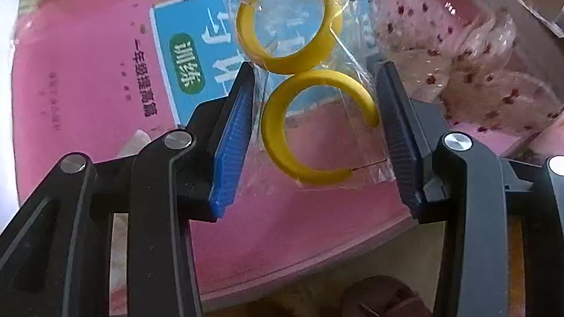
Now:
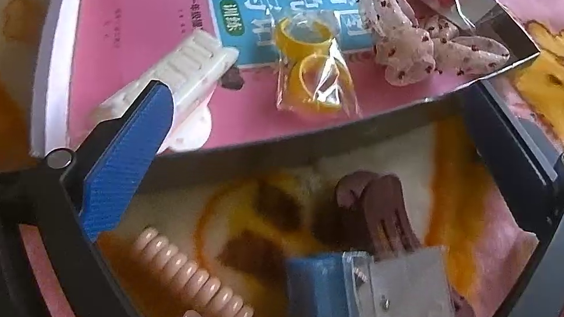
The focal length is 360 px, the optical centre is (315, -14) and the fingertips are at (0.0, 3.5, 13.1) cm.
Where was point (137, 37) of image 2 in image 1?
[76, 112]
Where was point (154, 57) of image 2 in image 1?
[96, 145]
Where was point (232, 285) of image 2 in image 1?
out of view
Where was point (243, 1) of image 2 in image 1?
[200, 33]
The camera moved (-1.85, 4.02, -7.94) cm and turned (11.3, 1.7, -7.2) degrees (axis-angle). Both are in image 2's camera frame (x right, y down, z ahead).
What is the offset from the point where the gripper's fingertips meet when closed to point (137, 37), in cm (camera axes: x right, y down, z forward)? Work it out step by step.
Match in image 1: (76, 112)
Lens distortion: too large to triangulate
Estimated depth ≈ 20.2 cm
Right of the camera ≈ -11.0 cm
Down from the camera ≈ 3.1 cm
Offset = (right, down, depth) - fingertips = (-11.0, 3.1, 20.2) - (0.0, 3.5, 13.1) = (-11.0, -0.4, 7.1) cm
Is that point where the fingertips would close? no
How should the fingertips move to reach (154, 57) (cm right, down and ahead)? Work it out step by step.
Match in image 1: (96, 145)
Lens distortion: too large to triangulate
Estimated depth ≈ 19.4 cm
Right of the camera ≈ -9.5 cm
Down from the camera ≈ 4.2 cm
Offset = (right, down, depth) - fingertips = (-9.5, 4.2, 19.4) - (0.0, 3.5, 13.1) = (-9.5, 0.7, 6.3) cm
Is that point where the fingertips would close? no
